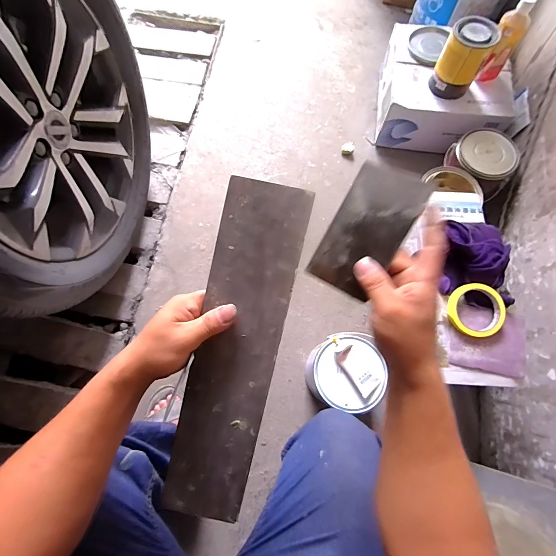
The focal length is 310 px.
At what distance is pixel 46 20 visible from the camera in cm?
53.6

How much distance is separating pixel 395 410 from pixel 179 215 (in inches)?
31.16

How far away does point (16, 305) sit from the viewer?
0.54 meters

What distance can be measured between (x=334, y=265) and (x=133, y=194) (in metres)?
0.76

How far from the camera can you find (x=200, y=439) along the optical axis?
34.0cm

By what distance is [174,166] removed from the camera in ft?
3.33

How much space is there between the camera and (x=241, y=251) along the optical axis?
0.32 metres

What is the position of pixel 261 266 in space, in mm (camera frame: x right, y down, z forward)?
(-17, -12, 322)

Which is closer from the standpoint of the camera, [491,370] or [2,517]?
[2,517]

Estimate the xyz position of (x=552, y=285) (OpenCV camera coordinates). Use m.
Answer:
(0.589, 0.015, 0.667)

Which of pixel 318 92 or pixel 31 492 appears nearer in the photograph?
pixel 31 492

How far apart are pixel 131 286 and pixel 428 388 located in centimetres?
83.5

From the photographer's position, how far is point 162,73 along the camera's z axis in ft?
3.59

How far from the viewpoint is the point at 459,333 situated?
57.5 centimetres

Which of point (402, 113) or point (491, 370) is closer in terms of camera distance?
point (491, 370)

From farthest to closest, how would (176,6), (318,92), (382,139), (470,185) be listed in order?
(176,6), (318,92), (382,139), (470,185)

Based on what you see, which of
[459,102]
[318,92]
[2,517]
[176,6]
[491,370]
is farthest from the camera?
[176,6]

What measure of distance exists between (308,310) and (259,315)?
52.0cm

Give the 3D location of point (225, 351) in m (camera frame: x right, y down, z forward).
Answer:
(-0.056, 0.078, 0.332)

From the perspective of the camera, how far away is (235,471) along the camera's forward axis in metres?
0.34

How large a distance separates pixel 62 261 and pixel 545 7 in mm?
1378

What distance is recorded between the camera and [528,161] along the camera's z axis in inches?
31.52

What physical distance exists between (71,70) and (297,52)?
0.86 meters
